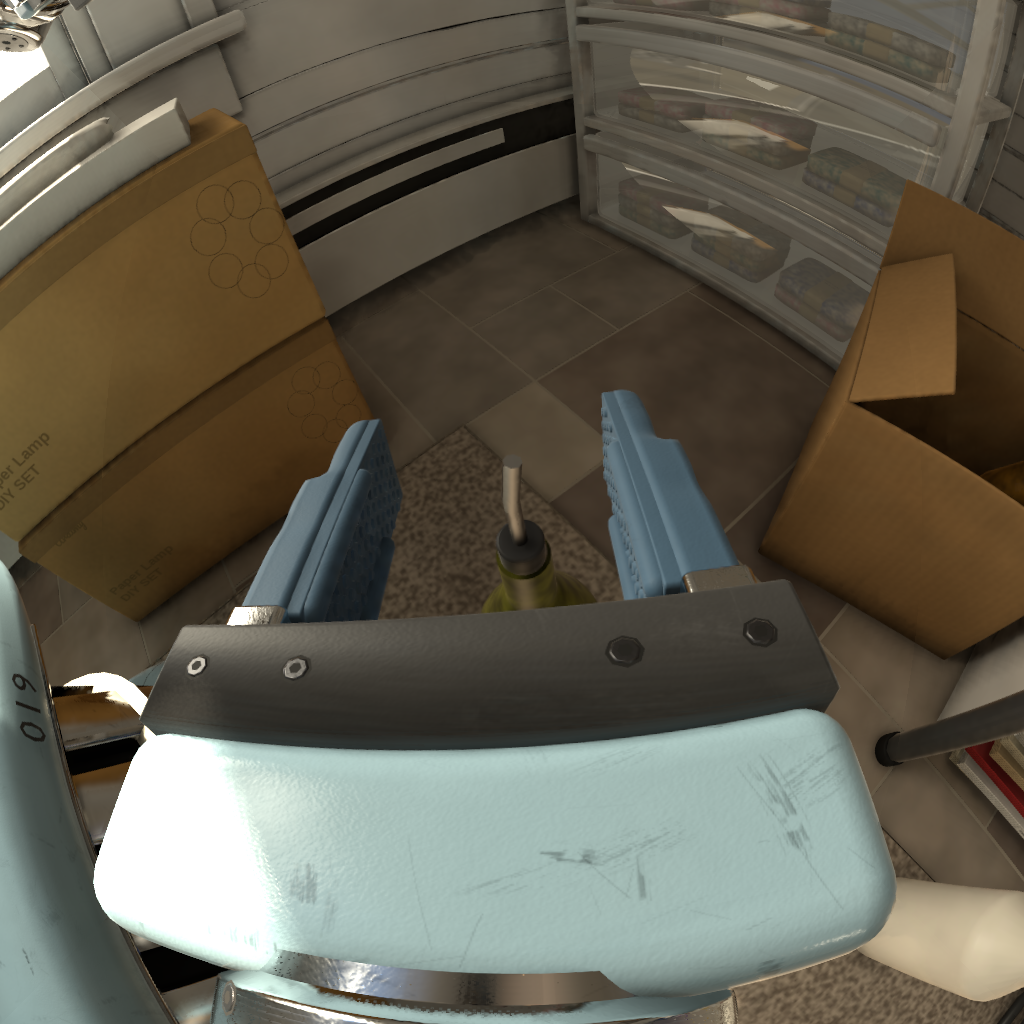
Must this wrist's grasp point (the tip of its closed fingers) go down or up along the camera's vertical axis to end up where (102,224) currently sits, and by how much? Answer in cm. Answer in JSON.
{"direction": "up", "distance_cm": 19.7}

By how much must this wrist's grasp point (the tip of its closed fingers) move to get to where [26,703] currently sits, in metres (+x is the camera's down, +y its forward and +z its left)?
(0.108, 0.003, 0.220)

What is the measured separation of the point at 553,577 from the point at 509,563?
3.7cm

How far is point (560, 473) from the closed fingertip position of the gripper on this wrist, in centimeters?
44.5

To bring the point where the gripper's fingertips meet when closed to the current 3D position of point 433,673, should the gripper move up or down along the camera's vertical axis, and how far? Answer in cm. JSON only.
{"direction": "down", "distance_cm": 3.9}

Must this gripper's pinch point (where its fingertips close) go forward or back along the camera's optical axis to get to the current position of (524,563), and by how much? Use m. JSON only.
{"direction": "forward", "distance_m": 0.073}

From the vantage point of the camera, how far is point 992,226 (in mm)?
285

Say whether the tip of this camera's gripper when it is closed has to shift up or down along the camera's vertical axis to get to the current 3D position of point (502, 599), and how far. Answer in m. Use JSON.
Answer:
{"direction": "down", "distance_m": 0.068}

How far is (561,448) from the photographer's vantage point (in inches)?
24.03

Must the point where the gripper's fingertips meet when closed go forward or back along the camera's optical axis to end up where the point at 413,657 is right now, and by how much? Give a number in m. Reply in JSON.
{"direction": "back", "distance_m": 0.088}

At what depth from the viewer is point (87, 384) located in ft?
1.119

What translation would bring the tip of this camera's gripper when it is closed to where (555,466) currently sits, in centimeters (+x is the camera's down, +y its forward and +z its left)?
(-3.3, 44.6, -5.5)

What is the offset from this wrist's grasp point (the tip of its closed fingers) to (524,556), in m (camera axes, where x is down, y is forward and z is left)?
(0.039, 0.073, -0.010)

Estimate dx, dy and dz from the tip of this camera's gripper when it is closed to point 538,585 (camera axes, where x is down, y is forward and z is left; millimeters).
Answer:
(54, 93, -17)

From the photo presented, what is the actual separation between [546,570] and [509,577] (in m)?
0.017

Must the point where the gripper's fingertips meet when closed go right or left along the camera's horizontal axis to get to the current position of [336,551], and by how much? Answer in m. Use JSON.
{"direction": "left", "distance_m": 0.031}

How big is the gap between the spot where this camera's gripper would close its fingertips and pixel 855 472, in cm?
33.4

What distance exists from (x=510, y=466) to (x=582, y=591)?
0.523ft

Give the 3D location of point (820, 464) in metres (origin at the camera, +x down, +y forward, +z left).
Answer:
(-0.038, 0.366, -0.246)

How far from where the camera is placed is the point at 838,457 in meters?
0.348
